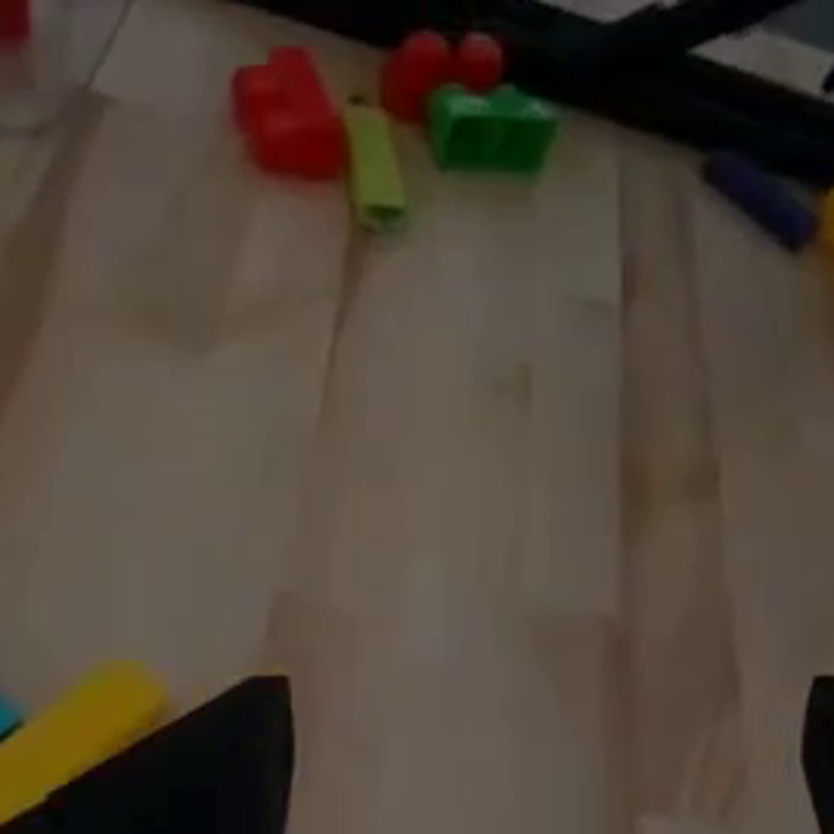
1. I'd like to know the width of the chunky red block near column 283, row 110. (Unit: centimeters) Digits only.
4.3
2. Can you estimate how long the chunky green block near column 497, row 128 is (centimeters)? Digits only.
6.7
